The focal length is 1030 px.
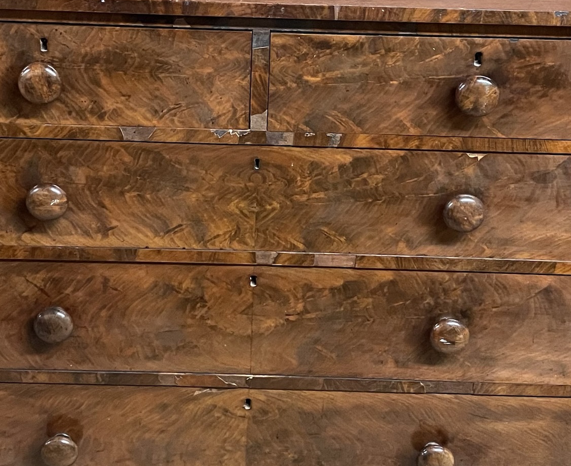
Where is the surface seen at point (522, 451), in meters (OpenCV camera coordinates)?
(0.34, 0.31, 1.45)

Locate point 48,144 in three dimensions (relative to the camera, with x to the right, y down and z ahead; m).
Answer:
(-0.29, -0.11, 1.27)

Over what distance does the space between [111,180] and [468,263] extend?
0.47m

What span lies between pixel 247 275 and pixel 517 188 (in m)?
0.36

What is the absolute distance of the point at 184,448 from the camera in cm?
144

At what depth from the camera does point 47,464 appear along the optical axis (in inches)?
56.0

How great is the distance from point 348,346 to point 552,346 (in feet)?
0.91

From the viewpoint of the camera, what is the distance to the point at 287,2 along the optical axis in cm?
120

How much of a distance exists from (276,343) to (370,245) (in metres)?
0.19

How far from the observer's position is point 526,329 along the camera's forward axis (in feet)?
4.54

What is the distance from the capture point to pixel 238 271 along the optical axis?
1340 mm

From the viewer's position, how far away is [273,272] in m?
1.34

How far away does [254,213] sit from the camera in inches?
51.7

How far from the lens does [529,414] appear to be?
1.43m

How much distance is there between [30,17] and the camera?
1201 mm

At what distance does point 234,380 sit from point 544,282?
434 millimetres

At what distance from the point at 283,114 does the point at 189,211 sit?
17cm

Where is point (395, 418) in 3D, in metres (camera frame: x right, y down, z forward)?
(0.15, 0.26, 1.43)

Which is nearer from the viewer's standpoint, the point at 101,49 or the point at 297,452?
the point at 101,49
